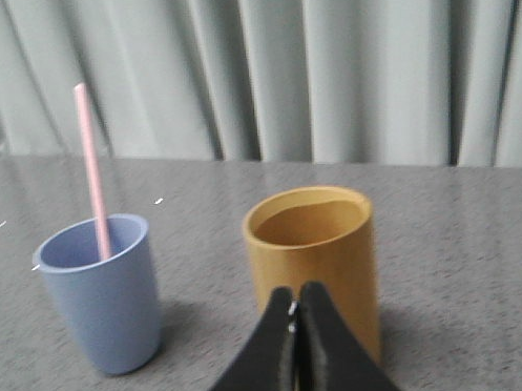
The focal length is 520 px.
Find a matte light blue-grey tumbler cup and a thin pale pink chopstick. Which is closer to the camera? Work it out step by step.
Matte light blue-grey tumbler cup: pixel (105, 299), depth ≈ 35.9 cm
Thin pale pink chopstick: pixel (80, 89), depth ≈ 40.8 cm
Compare the depths: 35.9 < 40.8
Closer: matte light blue-grey tumbler cup
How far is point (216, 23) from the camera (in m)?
0.71
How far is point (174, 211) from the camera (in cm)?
65.1
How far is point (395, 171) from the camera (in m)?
0.67
